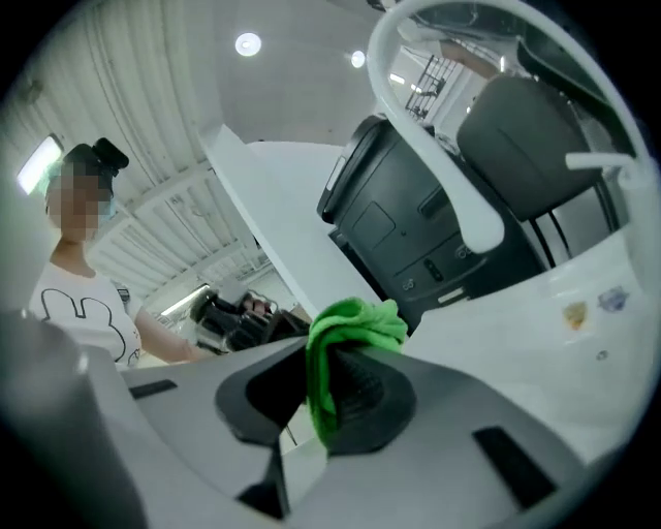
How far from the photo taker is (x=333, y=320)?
94 millimetres

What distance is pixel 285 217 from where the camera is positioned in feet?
2.159

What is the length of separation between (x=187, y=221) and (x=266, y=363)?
2503mm

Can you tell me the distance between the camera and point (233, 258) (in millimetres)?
3101

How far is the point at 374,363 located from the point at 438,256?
0.485 meters

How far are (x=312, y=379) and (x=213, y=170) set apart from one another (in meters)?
1.924

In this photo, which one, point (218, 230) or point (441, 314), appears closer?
point (441, 314)

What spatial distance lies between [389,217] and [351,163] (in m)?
0.218

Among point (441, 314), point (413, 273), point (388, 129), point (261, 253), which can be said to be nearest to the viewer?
point (441, 314)

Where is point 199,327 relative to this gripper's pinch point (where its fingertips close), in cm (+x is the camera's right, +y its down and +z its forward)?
(-17.1, 4.0, 7.6)

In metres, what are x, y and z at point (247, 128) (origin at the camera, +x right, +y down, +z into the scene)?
(-1.749, -3.136, 2.744)

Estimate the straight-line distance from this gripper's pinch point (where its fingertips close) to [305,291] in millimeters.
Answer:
452

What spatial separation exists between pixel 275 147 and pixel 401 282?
2856mm

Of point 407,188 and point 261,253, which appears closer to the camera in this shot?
point 407,188

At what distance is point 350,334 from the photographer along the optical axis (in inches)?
3.70

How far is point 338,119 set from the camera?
383.5cm

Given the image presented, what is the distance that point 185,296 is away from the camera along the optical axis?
2.517m

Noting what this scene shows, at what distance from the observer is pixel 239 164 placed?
0.737 meters

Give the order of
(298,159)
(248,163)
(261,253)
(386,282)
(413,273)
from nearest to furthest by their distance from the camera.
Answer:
(413,273), (386,282), (248,163), (298,159), (261,253)

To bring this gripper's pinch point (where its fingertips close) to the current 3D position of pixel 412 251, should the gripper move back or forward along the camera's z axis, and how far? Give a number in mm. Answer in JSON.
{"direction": "forward", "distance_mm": 366}

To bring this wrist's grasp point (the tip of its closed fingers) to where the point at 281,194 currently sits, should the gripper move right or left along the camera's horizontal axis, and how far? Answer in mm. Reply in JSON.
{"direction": "left", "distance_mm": 192}

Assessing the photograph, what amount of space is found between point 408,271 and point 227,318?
54.2 cm

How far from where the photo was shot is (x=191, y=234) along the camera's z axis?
74.47 inches

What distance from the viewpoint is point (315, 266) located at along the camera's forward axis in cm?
60.0

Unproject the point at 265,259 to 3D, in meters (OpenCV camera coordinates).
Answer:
(-1.375, -0.081, 3.659)

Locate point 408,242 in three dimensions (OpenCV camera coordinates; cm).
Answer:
(28.1, -6.9, 47.0)

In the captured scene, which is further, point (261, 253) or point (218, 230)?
point (261, 253)
